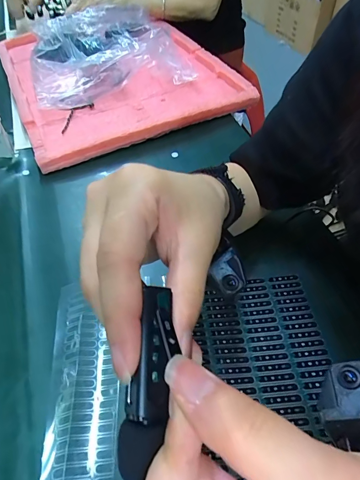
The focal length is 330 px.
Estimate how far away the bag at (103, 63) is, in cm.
63.2
